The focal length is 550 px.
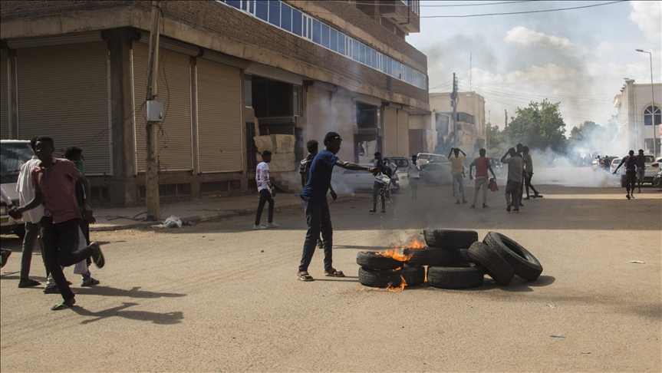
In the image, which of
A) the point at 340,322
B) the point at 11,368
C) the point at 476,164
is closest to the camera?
the point at 11,368

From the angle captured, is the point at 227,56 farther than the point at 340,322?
Yes

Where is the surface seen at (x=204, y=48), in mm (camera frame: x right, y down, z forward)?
(-4691, -5103, 20219)

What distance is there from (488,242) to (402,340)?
2.82m

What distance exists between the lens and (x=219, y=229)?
13055 millimetres

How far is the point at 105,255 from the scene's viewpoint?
9227 millimetres

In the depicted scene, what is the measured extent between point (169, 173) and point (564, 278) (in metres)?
14.8

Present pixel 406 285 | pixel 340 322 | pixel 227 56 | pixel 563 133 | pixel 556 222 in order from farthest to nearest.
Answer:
pixel 563 133 > pixel 227 56 > pixel 556 222 > pixel 406 285 > pixel 340 322

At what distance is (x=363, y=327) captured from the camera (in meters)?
4.99

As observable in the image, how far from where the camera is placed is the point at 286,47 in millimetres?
26172

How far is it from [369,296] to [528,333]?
75.2 inches

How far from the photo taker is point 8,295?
6.06 metres

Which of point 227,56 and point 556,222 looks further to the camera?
point 227,56

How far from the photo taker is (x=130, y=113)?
55.5 ft

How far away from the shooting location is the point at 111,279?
23.4 feet

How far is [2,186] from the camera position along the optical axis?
393 inches

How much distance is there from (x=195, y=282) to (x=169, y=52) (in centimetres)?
1390

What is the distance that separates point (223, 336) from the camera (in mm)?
4727

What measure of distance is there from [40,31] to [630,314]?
17.5m

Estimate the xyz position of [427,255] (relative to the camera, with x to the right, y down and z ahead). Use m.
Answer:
(1.19, 0.85, 6.72)

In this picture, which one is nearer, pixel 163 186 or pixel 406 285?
pixel 406 285

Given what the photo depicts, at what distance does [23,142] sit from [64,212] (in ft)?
21.7

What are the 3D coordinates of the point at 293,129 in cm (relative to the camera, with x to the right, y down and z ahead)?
(-184, -279, 2664)
